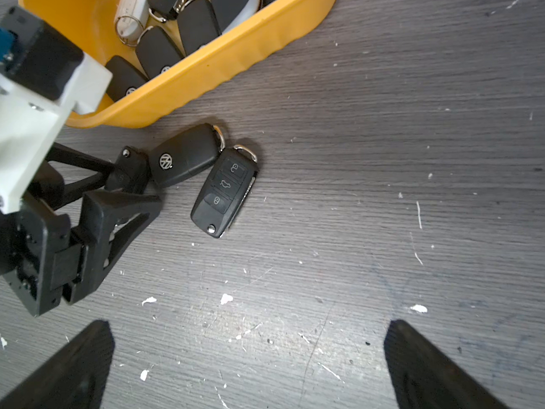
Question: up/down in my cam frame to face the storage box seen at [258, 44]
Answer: up

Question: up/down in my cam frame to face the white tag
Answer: up

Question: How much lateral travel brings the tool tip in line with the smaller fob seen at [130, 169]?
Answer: left 110 mm

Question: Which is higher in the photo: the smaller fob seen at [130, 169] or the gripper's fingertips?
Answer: the smaller fob seen at [130, 169]

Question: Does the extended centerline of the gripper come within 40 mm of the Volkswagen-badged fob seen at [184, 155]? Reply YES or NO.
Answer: NO

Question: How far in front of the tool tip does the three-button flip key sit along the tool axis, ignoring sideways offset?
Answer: about 122 mm

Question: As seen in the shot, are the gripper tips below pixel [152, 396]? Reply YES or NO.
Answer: NO

